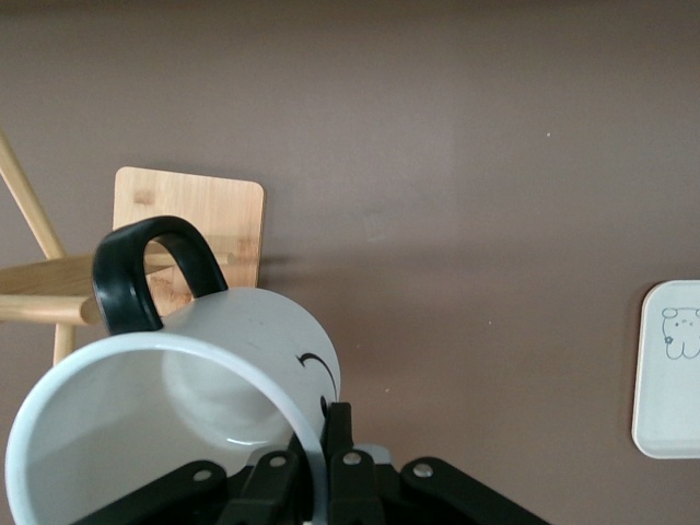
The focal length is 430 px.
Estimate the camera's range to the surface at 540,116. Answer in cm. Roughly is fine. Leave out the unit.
46
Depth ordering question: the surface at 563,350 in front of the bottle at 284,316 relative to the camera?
Not in this picture
